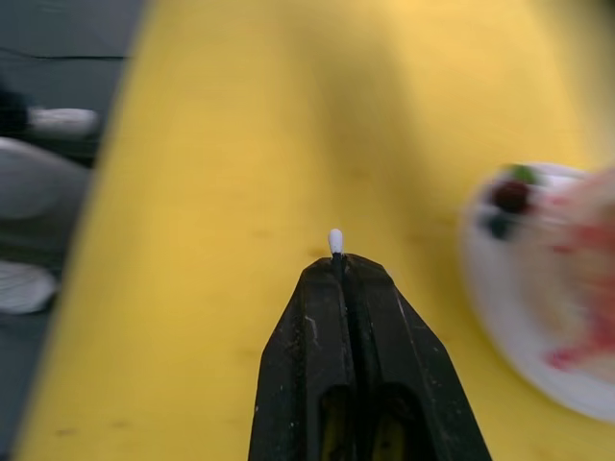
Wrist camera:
**Judging by depth only, is the spot at pixel (382, 364) nearer to the viewer than the spot at pixel (373, 125)? Answer yes or no.**
yes

**How far off is the spot at pixel (575, 395) from whoever took this picture, in cm?**
15.0

**Give me the direct distance from the spot at pixel (382, 364) to the spot at pixel (575, 395). (Unit: cm)**
13.8

**camera to the spot at pixel (340, 192) distance pls
(Unit: cm)**
17.3

**What distance is the spot at pixel (401, 217) from the camera at, in cm?**
17.6

**The spot at pixel (262, 211) to the spot at pixel (556, 193), how far, in cm?**
12.5

**How far away does the spot at pixel (556, 193) sit from the point where this was shot, in cm?**
15.8

**What's the depth of the spot at pixel (262, 211) in this frame, in cm?**
16.1

